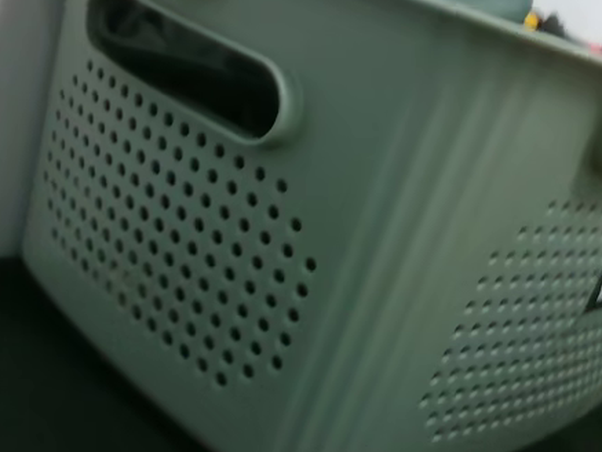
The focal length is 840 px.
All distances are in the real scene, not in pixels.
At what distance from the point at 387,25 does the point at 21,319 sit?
232 mm

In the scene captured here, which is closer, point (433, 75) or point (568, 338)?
point (433, 75)

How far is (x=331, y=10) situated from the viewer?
26.4 centimetres

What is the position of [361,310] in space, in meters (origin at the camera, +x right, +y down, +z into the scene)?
(0.021, 0.029, 0.286)

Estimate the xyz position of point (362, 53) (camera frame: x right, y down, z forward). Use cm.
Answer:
(1.9, -5.3, 26.0)

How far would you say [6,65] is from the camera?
39.0 cm

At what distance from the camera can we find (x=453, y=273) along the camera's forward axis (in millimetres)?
288

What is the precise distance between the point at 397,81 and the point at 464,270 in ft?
0.243

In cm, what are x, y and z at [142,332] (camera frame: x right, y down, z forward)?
(-6.6, 4.5, 34.8)

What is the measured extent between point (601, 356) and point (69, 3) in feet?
0.987

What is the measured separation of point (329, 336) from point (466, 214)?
0.063 m

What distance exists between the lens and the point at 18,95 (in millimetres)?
402

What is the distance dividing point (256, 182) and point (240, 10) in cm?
5.9

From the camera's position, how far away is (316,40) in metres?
0.271

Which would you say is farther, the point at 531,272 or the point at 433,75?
the point at 531,272

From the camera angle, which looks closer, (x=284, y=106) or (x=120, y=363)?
(x=284, y=106)

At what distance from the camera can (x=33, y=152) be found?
1.384ft

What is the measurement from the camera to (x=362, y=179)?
0.269 meters

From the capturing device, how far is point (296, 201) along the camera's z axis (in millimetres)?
288

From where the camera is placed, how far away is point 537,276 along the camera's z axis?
1.054 ft

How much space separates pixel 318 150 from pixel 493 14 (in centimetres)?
25.1
